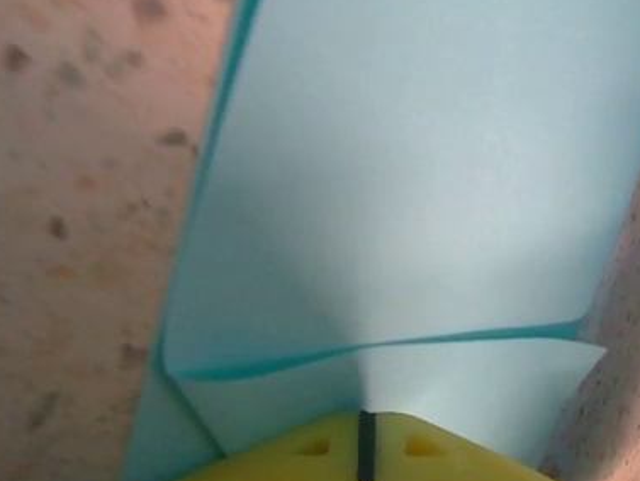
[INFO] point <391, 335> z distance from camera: 95 millimeters
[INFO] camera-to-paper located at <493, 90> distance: 93 millimeters
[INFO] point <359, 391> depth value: 94 millimeters
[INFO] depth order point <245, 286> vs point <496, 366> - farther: point <496, 366>
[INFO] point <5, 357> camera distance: 58 millimeters
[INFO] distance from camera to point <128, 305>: 64 millimeters
